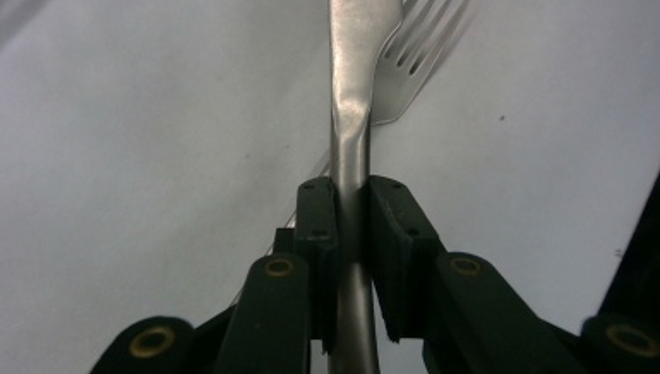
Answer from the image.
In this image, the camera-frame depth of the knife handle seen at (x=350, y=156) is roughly 9.6 centimeters.
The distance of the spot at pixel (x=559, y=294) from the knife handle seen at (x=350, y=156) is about 10.8 centimeters.
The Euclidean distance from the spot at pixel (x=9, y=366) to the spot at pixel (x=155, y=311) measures 4.6 centimeters.
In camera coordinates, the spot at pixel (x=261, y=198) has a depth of 13.4 centimeters.
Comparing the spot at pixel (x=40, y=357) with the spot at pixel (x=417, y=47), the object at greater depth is the spot at pixel (x=417, y=47).
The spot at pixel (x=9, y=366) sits 11.4 centimeters from the camera.
